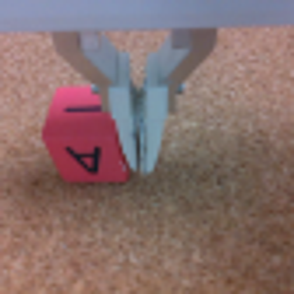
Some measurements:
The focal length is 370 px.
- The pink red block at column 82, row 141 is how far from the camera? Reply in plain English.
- It's 15.7 centimetres away.
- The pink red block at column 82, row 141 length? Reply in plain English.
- I'd put the pink red block at column 82, row 141 at 4.6 centimetres.
